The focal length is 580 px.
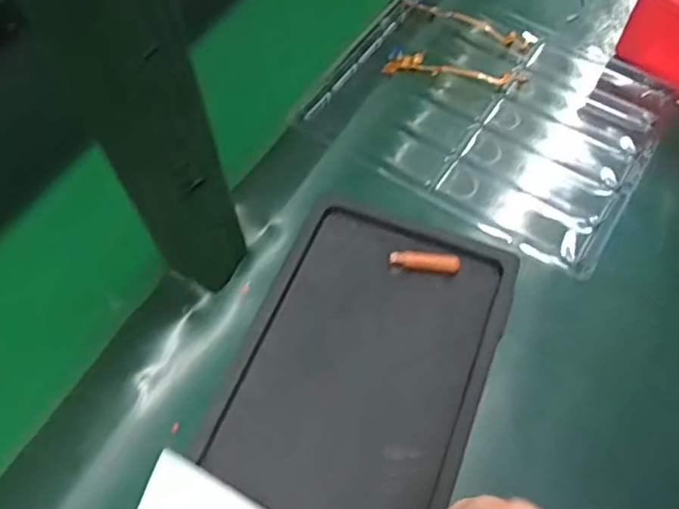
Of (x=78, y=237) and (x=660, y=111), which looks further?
(x=660, y=111)

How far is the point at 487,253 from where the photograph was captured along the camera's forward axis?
42.6cm

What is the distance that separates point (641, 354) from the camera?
15.87 inches

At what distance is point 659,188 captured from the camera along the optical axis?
46.9cm

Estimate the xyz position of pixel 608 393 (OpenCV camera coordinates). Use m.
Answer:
(0.182, 0.094, 0.389)

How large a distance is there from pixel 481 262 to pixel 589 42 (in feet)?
0.906

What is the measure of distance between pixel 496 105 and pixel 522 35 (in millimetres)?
84

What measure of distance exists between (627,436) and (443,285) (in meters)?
0.156

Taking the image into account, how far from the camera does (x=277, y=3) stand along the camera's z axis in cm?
61.6

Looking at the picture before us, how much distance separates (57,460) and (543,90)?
1.580 feet

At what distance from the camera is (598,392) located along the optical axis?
39.0cm

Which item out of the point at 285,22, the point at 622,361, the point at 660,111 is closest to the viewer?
the point at 622,361

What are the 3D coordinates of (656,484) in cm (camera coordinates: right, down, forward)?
(20.3, 14.7, 36.3)

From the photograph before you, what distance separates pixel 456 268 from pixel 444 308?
0.100 feet

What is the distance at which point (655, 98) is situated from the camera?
20.42 inches

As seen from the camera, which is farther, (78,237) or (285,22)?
(285,22)

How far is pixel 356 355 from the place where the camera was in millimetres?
390

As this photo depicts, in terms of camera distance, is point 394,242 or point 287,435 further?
point 394,242

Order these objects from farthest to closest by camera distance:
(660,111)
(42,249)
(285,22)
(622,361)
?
(285,22) > (660,111) > (42,249) > (622,361)

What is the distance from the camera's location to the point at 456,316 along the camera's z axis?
0.402 m

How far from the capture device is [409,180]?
1.563 ft

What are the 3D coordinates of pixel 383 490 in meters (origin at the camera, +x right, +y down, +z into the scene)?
(0.026, 0.142, 0.341)

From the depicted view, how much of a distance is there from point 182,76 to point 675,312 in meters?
0.368
